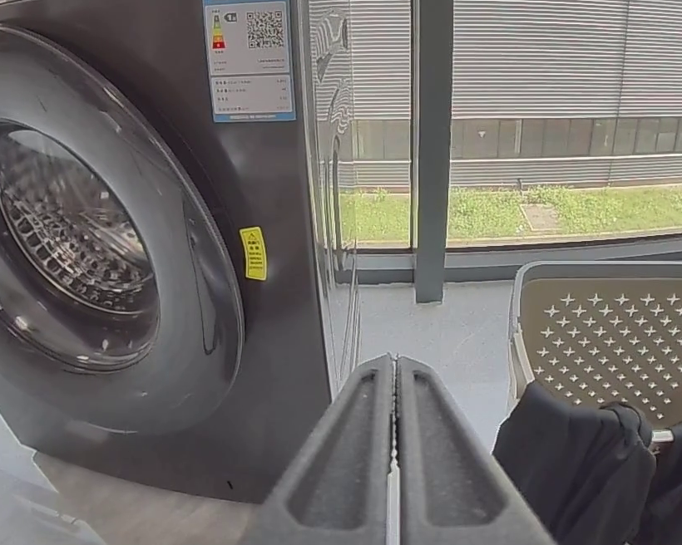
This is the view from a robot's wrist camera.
Query: Let me know the depth of the spot at (552, 110). Answer in metres. Reply in plain English.
Result: From the lens, the spot at (552, 110) is about 0.90 m away.
Query: Let me know the depth of the spot at (160, 199). Answer in metres. Reply in plain English.
Result: From the lens, the spot at (160, 199) is about 0.32 m away.
Query: Let me know the depth of the spot at (4, 27). Answer in metres. Reply in plain English.
Result: From the lens, the spot at (4, 27) is about 0.26 m away.
